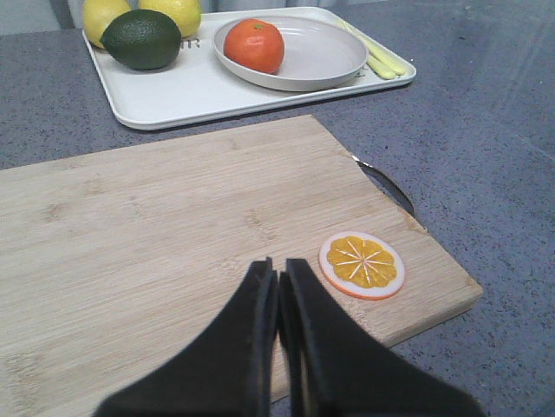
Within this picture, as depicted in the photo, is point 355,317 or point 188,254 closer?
point 355,317

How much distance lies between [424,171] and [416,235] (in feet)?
0.342

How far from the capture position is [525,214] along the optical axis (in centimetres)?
36.9

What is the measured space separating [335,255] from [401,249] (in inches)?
1.99

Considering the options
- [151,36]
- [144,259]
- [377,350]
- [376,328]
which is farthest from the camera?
[151,36]

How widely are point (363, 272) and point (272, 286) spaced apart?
0.635 ft

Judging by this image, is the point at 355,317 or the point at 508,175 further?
the point at 508,175

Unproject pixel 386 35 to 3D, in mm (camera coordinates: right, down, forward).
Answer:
(172, -245, 682)

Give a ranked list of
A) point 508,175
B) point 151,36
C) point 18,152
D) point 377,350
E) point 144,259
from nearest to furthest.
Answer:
point 377,350 → point 144,259 → point 18,152 → point 508,175 → point 151,36

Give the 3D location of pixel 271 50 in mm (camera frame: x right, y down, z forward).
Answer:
(-7, -156, 481)

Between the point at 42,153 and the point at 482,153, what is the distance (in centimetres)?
42.3

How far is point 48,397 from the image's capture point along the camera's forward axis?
0.711ft

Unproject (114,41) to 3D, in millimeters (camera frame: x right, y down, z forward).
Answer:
(-179, -161, 467)

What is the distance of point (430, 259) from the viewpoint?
0.307m

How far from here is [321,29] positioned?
613mm

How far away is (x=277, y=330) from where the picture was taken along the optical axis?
0.112 m

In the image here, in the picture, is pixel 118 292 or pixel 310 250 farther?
pixel 310 250

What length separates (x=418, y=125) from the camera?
47.1 cm

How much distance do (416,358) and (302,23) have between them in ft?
1.644

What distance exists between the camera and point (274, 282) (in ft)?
0.377

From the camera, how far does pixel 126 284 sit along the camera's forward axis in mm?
271

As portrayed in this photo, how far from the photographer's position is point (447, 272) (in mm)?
300

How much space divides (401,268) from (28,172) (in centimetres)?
29.3
